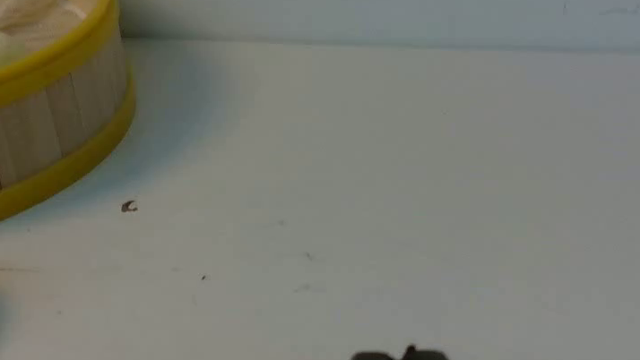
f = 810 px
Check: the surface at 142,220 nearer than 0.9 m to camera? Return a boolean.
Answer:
true
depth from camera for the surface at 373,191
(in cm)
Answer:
Somewhere near 42.5 cm.
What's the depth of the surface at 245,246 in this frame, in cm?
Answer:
38.8 cm or so.
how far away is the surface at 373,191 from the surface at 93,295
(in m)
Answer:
Around 0.148 m.
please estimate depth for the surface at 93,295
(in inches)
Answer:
Maybe 14.3 in.
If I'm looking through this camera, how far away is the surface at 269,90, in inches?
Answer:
It's roughly 20.6 in from the lens.
